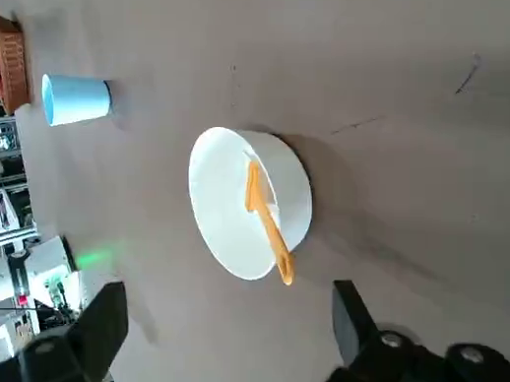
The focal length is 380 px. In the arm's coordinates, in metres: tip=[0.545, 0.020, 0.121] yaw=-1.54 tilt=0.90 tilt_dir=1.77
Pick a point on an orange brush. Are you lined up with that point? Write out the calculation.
Orange brush: at (255, 200)
Where the gripper would land if lowered vertically: (400, 209)
Offset right in the image: about -0.110 m
Offset up in the image: about -0.021 m, ignoring height (the point only appears above the landing spot because of the viewpoint)
Image right, in the arm's axes = (cos(yaw), sin(yaw)) = (cos(-1.54), sin(-1.54)) = (0.031, -1.000)
Image up, in the arm's axes = (-sin(yaw), cos(yaw)) = (1.000, 0.031)
Move = offset right * image right + offset up * image up = -0.110 * (0.031, -1.000) + (-0.021) * (1.000, 0.031) = (-0.024, 0.109) m
Target = tip + move = (0.545, 0.020) + (-0.024, 0.109) = (0.521, 0.129) m
Length of the move = sqrt((-0.024)^2 + 0.109^2) = 0.112 m
Lined up (within 0.02 m)? 0.112 >= 0.02, so no
